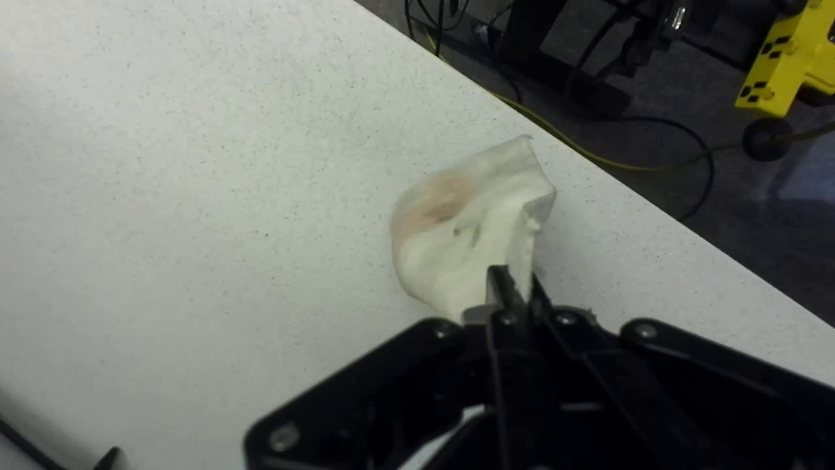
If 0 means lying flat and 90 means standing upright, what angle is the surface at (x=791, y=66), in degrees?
9 degrees
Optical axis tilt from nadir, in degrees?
10 degrees
